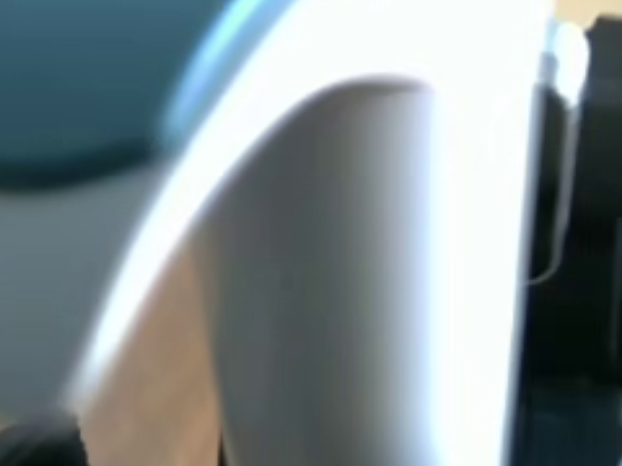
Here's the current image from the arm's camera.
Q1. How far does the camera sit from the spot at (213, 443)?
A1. ~69.6 centimetres.

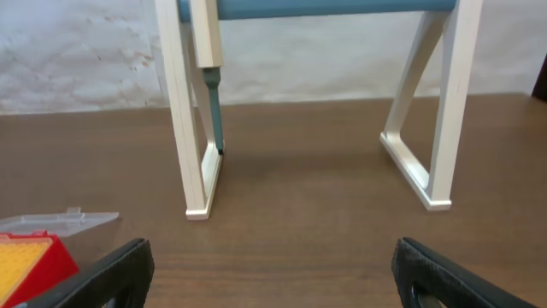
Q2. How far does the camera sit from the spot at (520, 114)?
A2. ~52.8 centimetres.

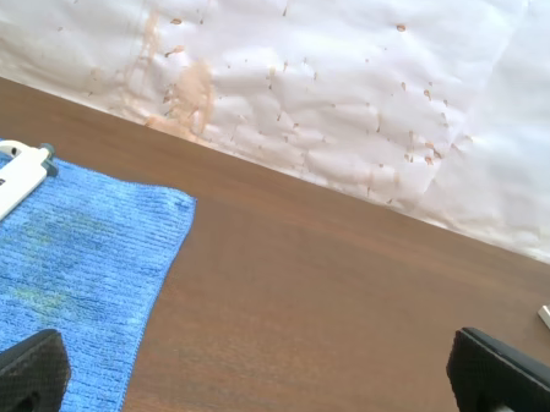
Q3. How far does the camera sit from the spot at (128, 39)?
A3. ~55.2 centimetres.

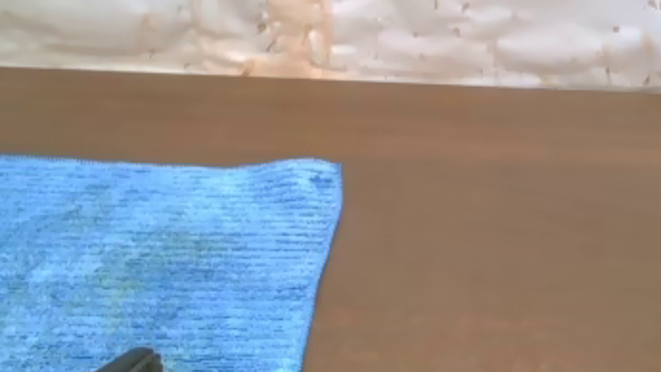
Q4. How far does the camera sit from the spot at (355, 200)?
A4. ~44.4 centimetres.

